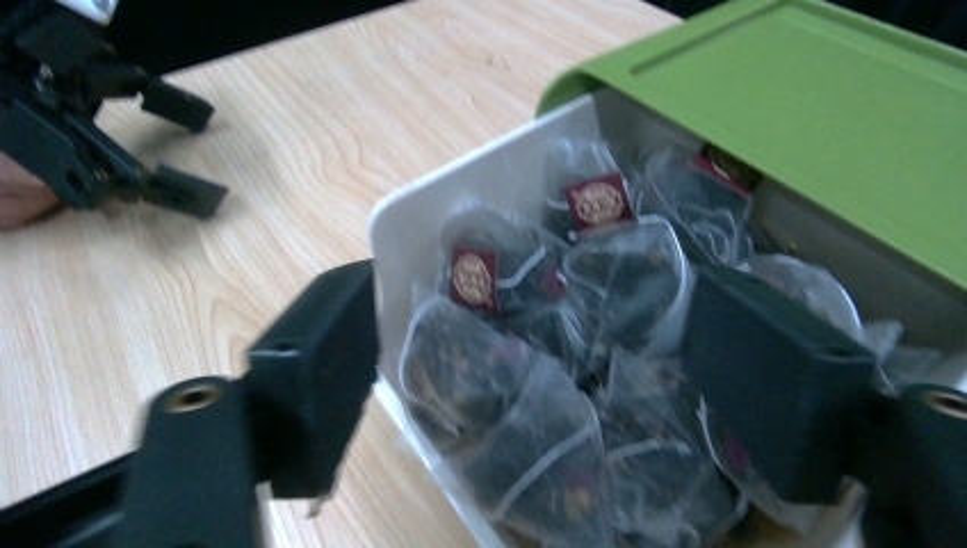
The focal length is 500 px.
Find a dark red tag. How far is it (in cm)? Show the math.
Pixel: (598, 206)
Endpoints: (570, 211), (625, 195)
Span in pixels = √((625 − 570)² + (211 − 195)²) = 57 px
Physical span ≈ 2.0 cm
Distance = focal length × physical span / span in pixels = 500 × 2.0 / 57 = 17.5 cm
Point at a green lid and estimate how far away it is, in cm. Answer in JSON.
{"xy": [824, 94], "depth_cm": 16.7}
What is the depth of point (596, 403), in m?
0.15
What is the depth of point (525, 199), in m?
0.19
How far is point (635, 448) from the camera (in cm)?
13.4
